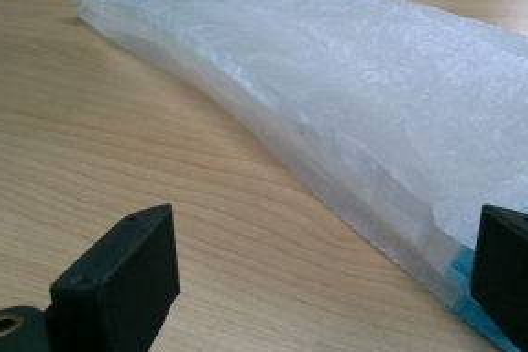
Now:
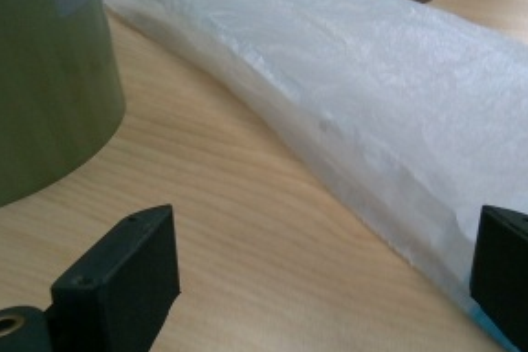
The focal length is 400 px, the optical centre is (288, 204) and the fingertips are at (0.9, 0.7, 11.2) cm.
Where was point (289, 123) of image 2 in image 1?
[271, 130]
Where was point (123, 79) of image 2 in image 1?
[112, 101]
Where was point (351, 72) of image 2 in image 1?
[332, 74]
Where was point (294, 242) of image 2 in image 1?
[278, 249]
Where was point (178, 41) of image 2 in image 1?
[164, 58]
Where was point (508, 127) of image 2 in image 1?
[493, 116]
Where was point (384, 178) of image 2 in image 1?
[362, 177]
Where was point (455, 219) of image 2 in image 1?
[432, 213]
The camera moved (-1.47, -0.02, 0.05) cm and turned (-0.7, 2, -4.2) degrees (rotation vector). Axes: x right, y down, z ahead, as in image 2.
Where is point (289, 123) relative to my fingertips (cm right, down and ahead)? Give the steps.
Same point in image 1: (271, 130)
Lens distortion: small
Without the rotation = (271, 130) rotated by (0.7, -2, 4.2) degrees = (263, 123)
Parallax in x = 263 - 289 = -26 px
Pixels from centre = 263 - 288 = -25 px
Depth = (focal length · move right - pixels from centre · move ahead) / parallax = (400 · (-1.47) - (-25) · 0.05) / (-26) = (-588 - (-1.25)) / (-26) = -586.75 / (-26) = 22.6 cm
Right of the camera = (x - centre x) · depth / focal length = (289 - 288) · 22.6 / 400 = 0.1 cm
Down from the camera = (y - centre y) · depth / focal length = (123 - 204) · 22.6 / 400 = -4.6 cm
Offset = (right, down, depth) - fingertips = (0.1, -4.6, 22.6) - (0.9, 0.7, 11.2) = (-0.8, -5.3, 11.4) cm
Between the fingers? no
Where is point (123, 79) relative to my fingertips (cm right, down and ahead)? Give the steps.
Same point in image 1: (112, 101)
Lens distortion: small
Without the rotation = (112, 101) rotated by (0.7, -2, 4.2) degrees = (103, 81)
Parallax in x = 103 - 123 = -20 px
Pixels from centre = 103 - 288 = -185 px
Depth = (focal length · move right - pixels from centre · move ahead) / parallax = (400 · (-1.47) - (-185) · 0.05) / (-20) = (-588 - (-9.25)) / (-20) = -578.75 / (-20) = 28.9 cm
Right of the camera = (x - centre x) · depth / focal length = (123 - 288) · 28.9 / 400 = -11.9 cm
Down from the camera = (y - centre y) · depth / focal length = (79 - 204) · 28.9 / 400 = -9.0 cm
Offset = (right, down, depth) - fingertips = (-11.9, -9.0, 28.9) - (0.9, 0.7, 11.2) = (-12.8, -9.7, 17.7) cm
Between the fingers? no
